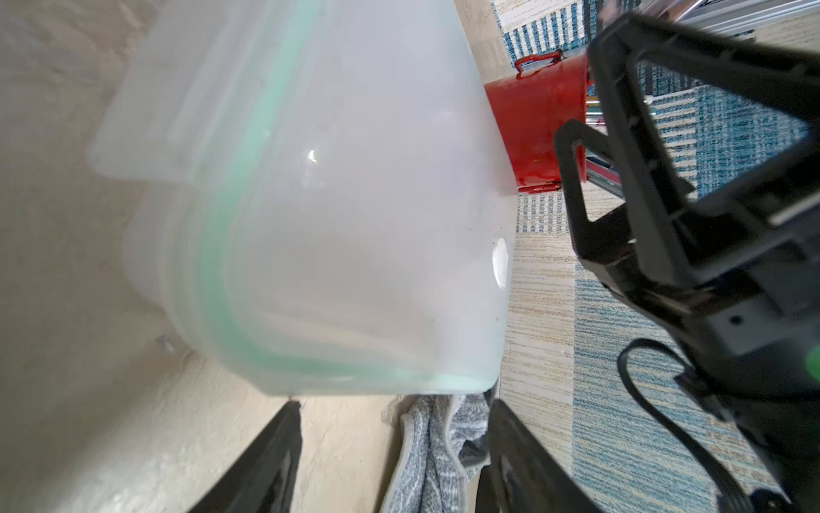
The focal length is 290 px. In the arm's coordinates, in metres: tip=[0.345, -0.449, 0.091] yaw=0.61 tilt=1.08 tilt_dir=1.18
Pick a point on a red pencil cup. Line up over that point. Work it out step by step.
Red pencil cup: at (536, 128)
Going straight down, the gripper lands at: (273, 369)
Offset right in the image ≈ 0.158 m
Offset up in the image ≈ 0.139 m
Image right, in the arm's axes = (cos(yaw), sin(yaw)) = (cos(0.61), sin(0.61)) = (0.820, 0.573)
Image up, in the arm's axes = (-sin(yaw), cos(yaw)) = (-0.573, 0.820)
Move = offset right × image right + offset up × image up = 0.158 × (0.820, 0.573) + 0.139 × (-0.573, 0.820) = (0.050, 0.205) m
New position = tip + move = (0.345, -0.449) + (0.050, 0.205) = (0.395, -0.244) m
Distance to move = √(0.050² + 0.205²) = 0.211 m
Lined up already (within 0.02 m)? 0.211 ≥ 0.02, so no
